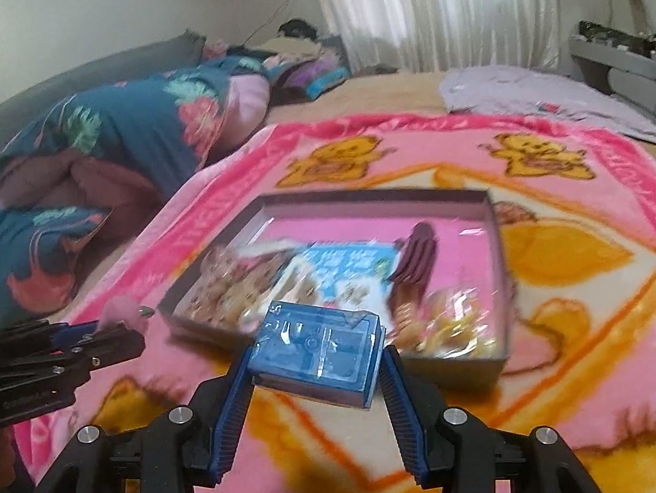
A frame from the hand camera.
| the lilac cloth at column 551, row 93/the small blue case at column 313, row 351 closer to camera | The small blue case |
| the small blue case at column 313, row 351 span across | 4.2 cm |
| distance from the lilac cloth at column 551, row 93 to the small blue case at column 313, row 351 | 123.6 cm |
